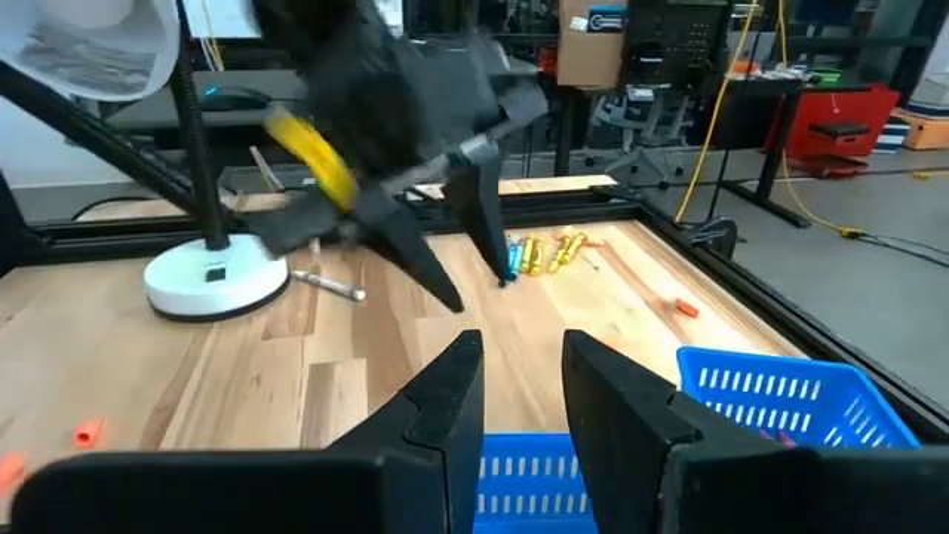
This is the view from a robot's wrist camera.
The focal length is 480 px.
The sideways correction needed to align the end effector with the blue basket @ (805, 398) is 19 cm right.
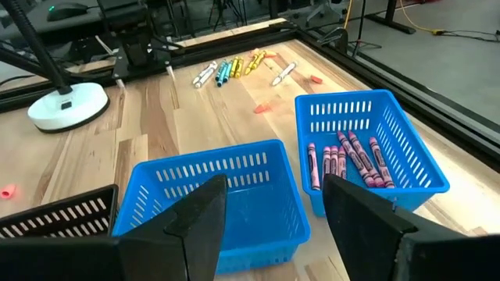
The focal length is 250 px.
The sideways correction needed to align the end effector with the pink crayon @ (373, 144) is 13 cm right.
